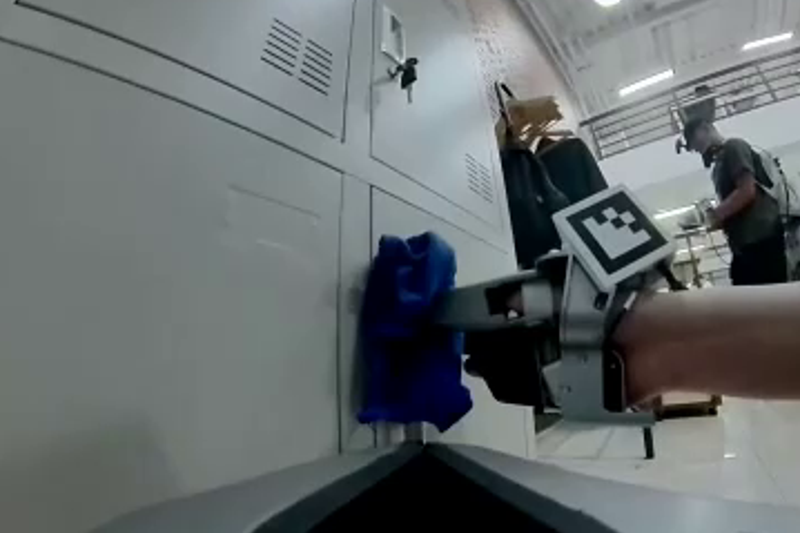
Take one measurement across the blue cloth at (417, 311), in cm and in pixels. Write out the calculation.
True span ≈ 14.0 cm
Edge pixels: (415, 419), (419, 234)
Span in the image = √((419 − 415)² + (419 − 234)²) = 185 px
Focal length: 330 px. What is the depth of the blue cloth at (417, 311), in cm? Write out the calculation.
Distance = focal length × true span / span in the image = 330 × 14.0 / 185 = 25.0 cm
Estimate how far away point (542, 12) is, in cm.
357.5
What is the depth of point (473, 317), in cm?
23.4
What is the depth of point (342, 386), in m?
0.223
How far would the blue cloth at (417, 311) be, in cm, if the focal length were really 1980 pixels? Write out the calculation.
Distance = focal length × true span / span in the image = 1980 × 14.0 / 185 = 149.8 cm
